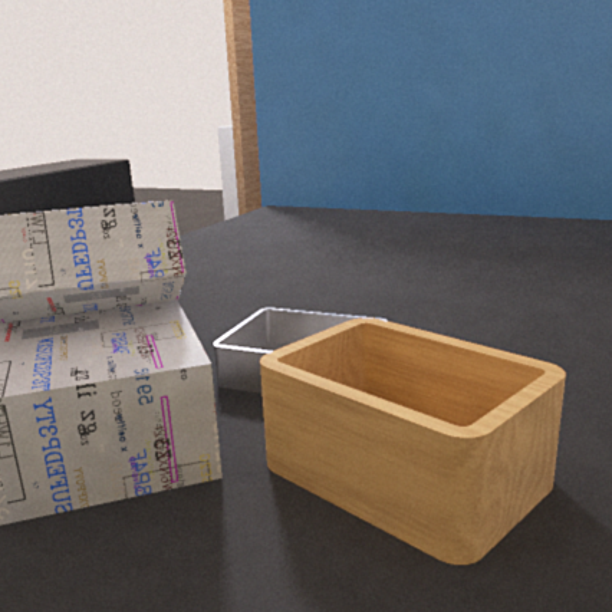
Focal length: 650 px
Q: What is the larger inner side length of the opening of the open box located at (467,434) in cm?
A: 10.3 cm.
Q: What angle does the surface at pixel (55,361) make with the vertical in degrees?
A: 90°.
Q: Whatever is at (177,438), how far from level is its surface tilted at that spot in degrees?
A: 90°.
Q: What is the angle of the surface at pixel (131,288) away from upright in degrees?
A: 58°.
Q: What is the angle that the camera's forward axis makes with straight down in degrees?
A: 72°.
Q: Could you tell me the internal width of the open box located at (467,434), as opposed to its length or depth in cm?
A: 6.8 cm.
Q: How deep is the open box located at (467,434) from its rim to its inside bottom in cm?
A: 4.8 cm.
